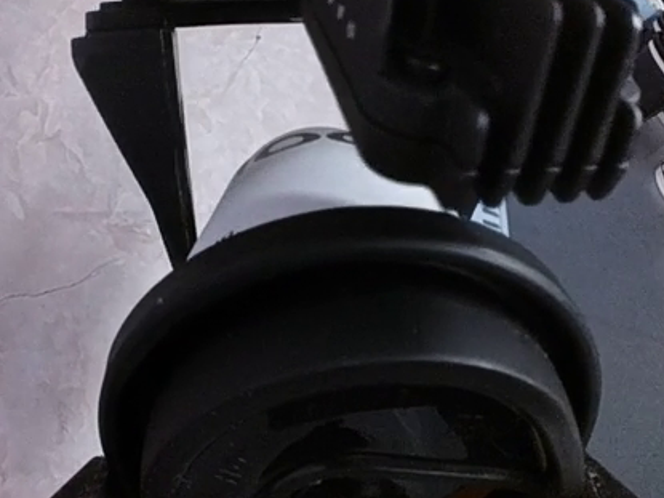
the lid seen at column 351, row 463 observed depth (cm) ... 7.4
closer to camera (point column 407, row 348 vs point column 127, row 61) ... point column 407, row 348
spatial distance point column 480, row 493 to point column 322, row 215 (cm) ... 5.2
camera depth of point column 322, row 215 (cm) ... 7.7
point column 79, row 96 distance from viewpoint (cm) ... 31.5
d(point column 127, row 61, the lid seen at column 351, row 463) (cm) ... 9.3
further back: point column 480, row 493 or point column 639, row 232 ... point column 639, row 232
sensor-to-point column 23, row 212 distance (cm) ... 27.1
